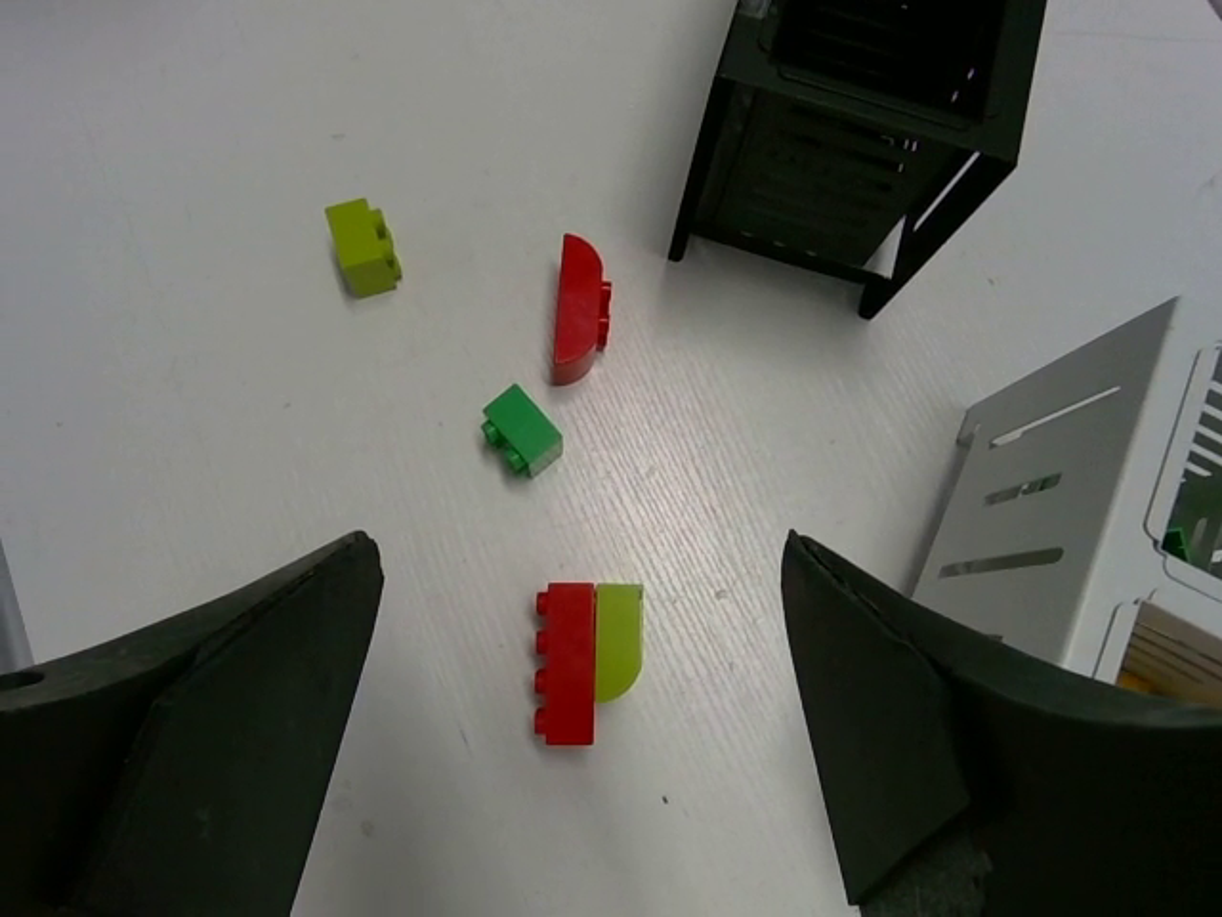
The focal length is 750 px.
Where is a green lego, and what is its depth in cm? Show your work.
Position in the image: (617, 600)
Edge pixels: (617, 696), (620, 585)
Apparent size = √((620 - 617)² + (696 - 585)²) = 111 px
Physical size ≈ 4.4 cm
Distance from the camera = focal length · physical size / apparent size = 750 · 4.4 / 111 = 29.7 cm
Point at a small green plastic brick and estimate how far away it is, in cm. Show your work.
Position in the image: (367, 258)
Edge pixels: (350, 202), (378, 293)
Apparent size = √((378 - 350)² + (293 - 202)²) = 95 px
Physical size ≈ 4.2 cm
Distance from the camera = focal length · physical size / apparent size = 750 · 4.2 / 95 = 33.2 cm
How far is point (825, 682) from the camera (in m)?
0.121
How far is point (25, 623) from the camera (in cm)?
32.2
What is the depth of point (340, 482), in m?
0.342
